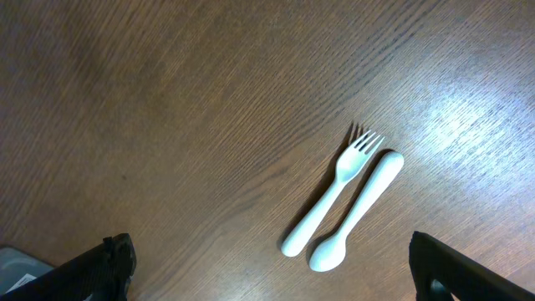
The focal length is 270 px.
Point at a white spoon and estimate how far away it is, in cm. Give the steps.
Pixel: (359, 208)
Edge pixels: (317, 271), (401, 154)
Size in pixels = √((401 - 317)² + (271 - 154)²) = 144 px
Physical size ≈ 15.5 cm
Depth = focal length · physical size / size in pixels = 270 · 15.5 / 144 = 29.1 cm
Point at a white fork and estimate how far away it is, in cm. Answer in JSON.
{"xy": [335, 192], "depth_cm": 26.3}
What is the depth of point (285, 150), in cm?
25.8
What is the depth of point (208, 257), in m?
0.304
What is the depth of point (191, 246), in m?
0.297
